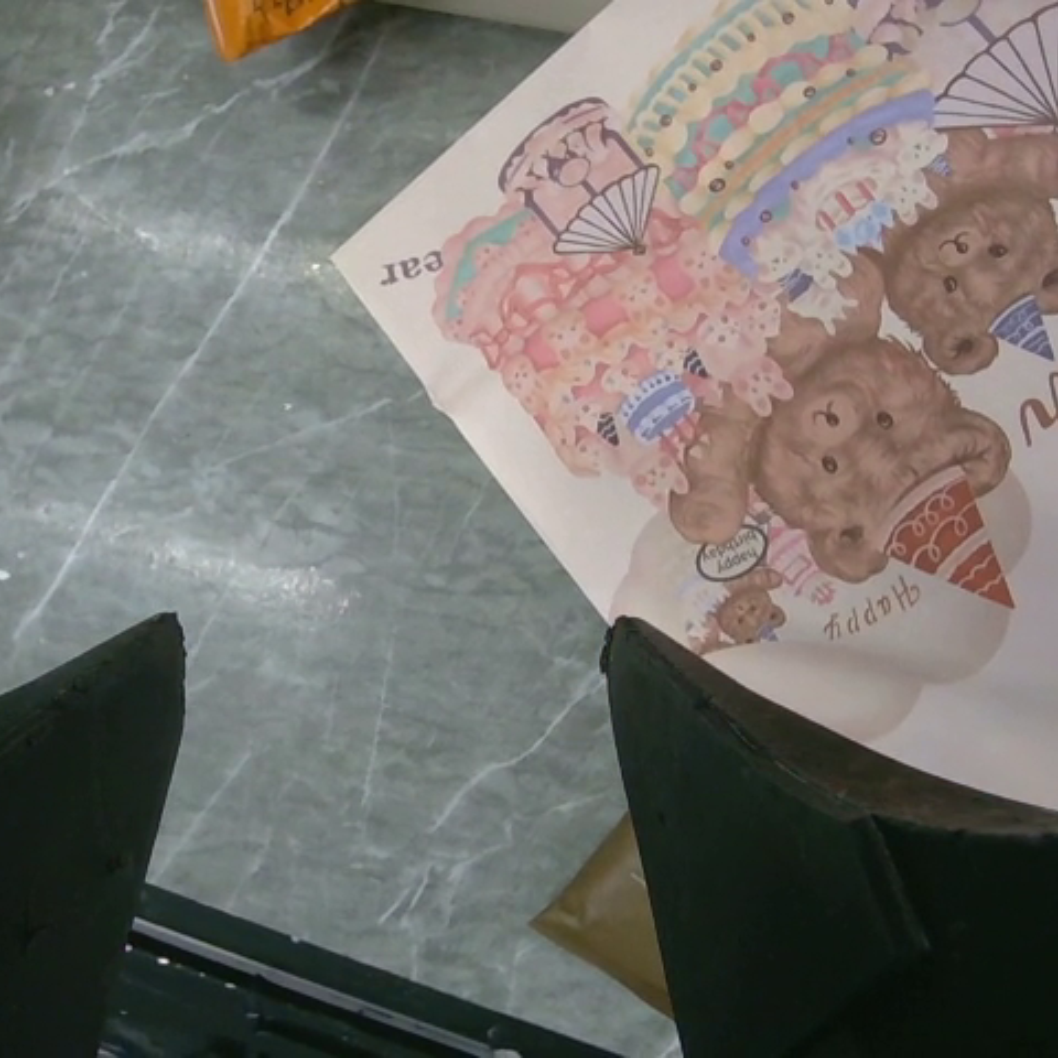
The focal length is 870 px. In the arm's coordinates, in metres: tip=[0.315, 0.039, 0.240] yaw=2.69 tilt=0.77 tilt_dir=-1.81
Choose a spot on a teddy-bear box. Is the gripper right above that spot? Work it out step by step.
Teddy-bear box: at (807, 375)
Going straight down, the gripper lands at: (527, 503)
Offset right in the picture ≈ 0.086 m
Offset up in the picture ≈ 0.047 m
Picture right, in the arm's axes = (cos(yaw), sin(yaw)) = (cos(2.69), sin(2.69)) = (-0.900, 0.436)
Picture up, in the arm's axes = (-sin(yaw), cos(yaw)) = (-0.436, -0.900)
Move = offset right * picture right + offset up * picture up = 0.086 * (-0.900, 0.436) + 0.047 * (-0.436, -0.900) = (-0.098, -0.005) m
Goal = tip + move = (0.315, 0.039) + (-0.098, -0.005) = (0.217, 0.034) m
Distance to move = sqrt((-0.098)^2 + (-0.005)^2) = 0.098 m
Lined up (within 0.02 m)? 0.098 >= 0.02, so no
